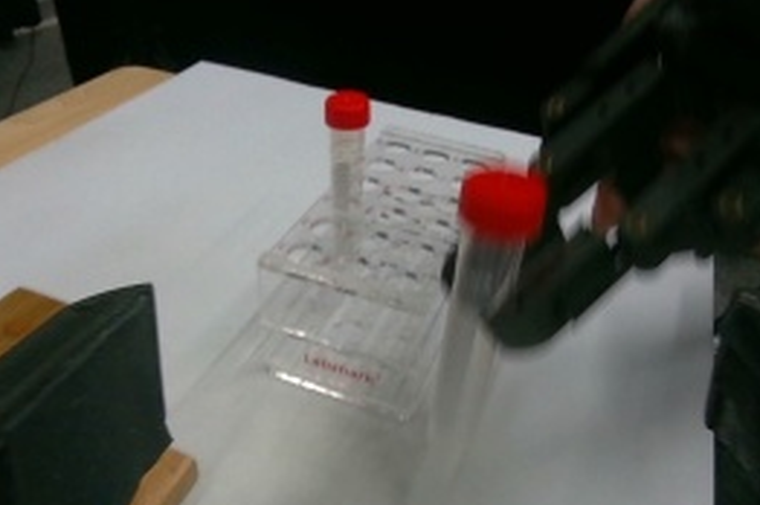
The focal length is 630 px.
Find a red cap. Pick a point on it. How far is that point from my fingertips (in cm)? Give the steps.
Where the fingertips would meet: pixel (430, 335), depth ≈ 11.4 cm
Red cap: pixel (503, 198), depth ≈ 15.1 cm
Forward = object depth − fingertip depth = 15.1 − 11.4 = 3.7 cm
Right of the fingertips ≈ 2.1 cm
Down from the fingertips ≈ -3.0 cm
Straight-line distance = √(forward² + right² + down²) = √(3.7² + 2.1² + (-3.0)²) = 5.2 cm
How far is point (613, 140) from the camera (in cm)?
19.6
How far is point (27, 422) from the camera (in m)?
0.067
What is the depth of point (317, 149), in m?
0.517
